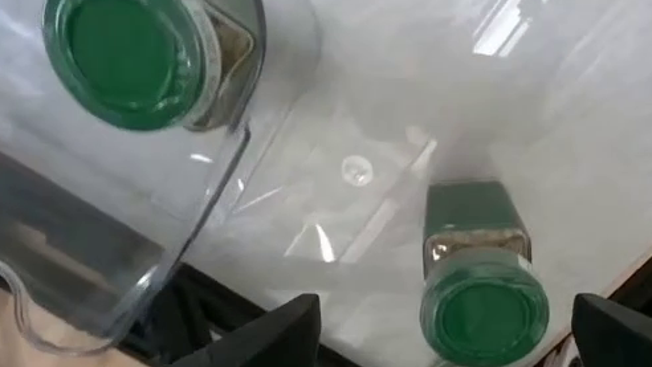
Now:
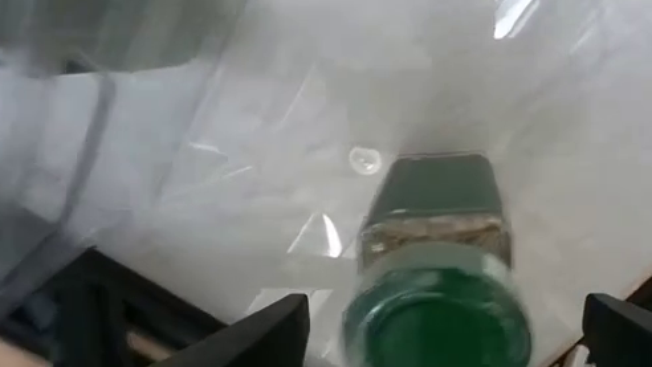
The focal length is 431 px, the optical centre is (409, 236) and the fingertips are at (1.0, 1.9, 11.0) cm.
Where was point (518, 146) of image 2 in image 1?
[527, 173]
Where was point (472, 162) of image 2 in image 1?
[493, 186]
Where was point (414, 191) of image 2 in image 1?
[454, 211]
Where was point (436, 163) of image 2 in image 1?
[464, 188]
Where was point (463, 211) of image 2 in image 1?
[496, 225]
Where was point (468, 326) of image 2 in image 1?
[508, 302]
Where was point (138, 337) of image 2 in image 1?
[216, 334]
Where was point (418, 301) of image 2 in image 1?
[475, 285]
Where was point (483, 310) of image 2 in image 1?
[519, 290]
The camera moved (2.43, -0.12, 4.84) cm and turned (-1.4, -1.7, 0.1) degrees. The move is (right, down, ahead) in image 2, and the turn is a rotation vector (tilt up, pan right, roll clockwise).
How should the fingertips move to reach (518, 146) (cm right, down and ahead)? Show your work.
Match in image 1: (527, 173)
Lens distortion: small
Without the rotation = (527, 173) rotated by (1.4, 1.7, -0.1) degrees = (541, 161)
Shift in x = 541 − 518 = 23 px
Pixels from centre = 541 − 409 = 132 px
Depth = (focal length × move right − pixels from centre × move ahead) / shift = (431 × 2.43 − 132 × 4.84) / 23 = (1047.33 − 638.88) / 23 = 408.45 / 23 = 17.8 cm
Right of the camera = (x − centre x) × depth / focal length = (518 − 409) × 17.8 / 431 = 4.5 cm
Down from the camera = (y − centre y) × depth / focal length = (146 − 236) × 17.8 / 431 = -3.7 cm
From the fingertips = (right, down, depth) − fingertips = (4.5, -3.7, 17.8) − (1.0, 1.9, 11.0) = (3.5, -5.6, 6.8) cm
Is that point where the fingertips would close? no
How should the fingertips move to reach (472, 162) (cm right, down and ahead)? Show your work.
Match in image 1: (493, 186)
Lens distortion: small
Without the rotation = (493, 186) rotated by (1.4, 1.7, -0.1) degrees = (507, 175)
Shift in x = 507 − 472 = 35 px
Pixels from centre = 507 − 409 = 98 px
Depth = (focal length × move right − pixels from centre × move ahead) / shift = (431 × 2.43 − 98 × 4.84) / 35 = (1047.33 − 474.32) / 35 = 573.01 / 35 = 16.4 cm
Right of the camera = (x − centre x) × depth / focal length = (472 − 409) × 16.4 / 431 = 2.4 cm
Down from the camera = (y − centre y) × depth / focal length = (162 − 236) × 16.4 / 431 = -2.8 cm
From the fingertips = (right, down, depth) − fingertips = (2.4, -2.8, 16.4) − (1.0, 1.9, 11.0) = (1.4, -4.7, 5.4) cm
Is that point where the fingertips would close? no
